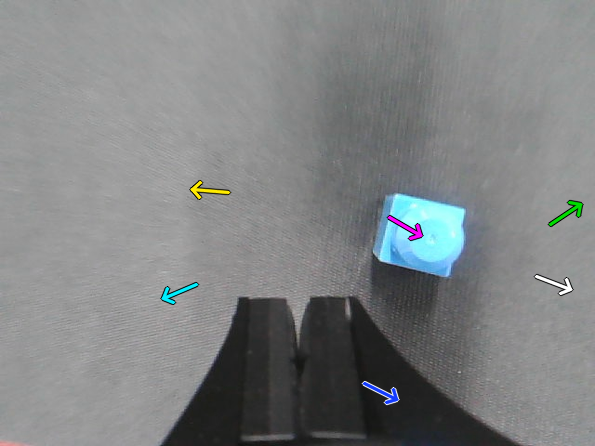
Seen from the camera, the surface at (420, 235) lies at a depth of twenty centimetres.
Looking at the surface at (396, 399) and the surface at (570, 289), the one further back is the surface at (570, 289).
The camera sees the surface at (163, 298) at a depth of twenty-four centimetres.
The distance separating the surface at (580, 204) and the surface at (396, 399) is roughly twenty centimetres.
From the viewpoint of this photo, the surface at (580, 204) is twenty-three centimetres away.
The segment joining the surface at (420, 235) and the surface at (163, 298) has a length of thirteen centimetres.
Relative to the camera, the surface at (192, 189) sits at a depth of twenty-four centimetres.
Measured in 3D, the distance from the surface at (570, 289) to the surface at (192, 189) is twenty centimetres.
